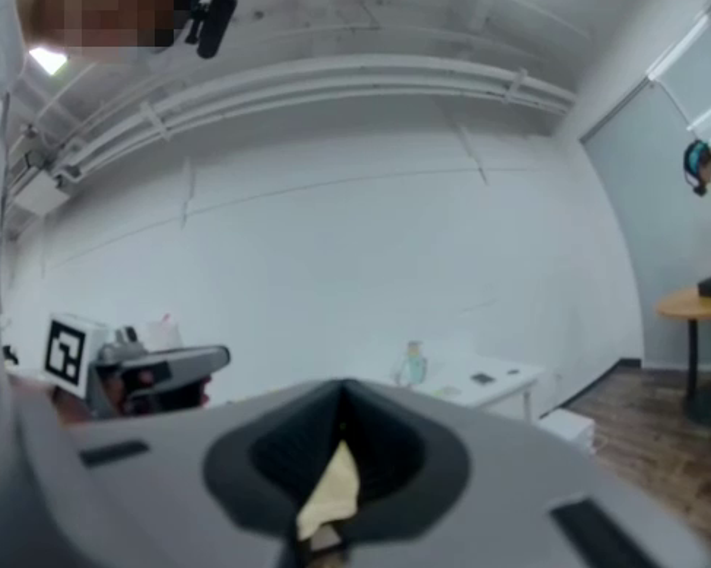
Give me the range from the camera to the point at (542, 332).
4.7 feet
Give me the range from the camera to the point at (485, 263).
4.9 feet
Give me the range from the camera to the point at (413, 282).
4.7 feet
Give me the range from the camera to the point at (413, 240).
4.9 feet
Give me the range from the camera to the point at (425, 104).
5.8 feet
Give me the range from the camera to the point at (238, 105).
4.0 feet
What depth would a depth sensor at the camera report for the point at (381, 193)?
5.0 feet
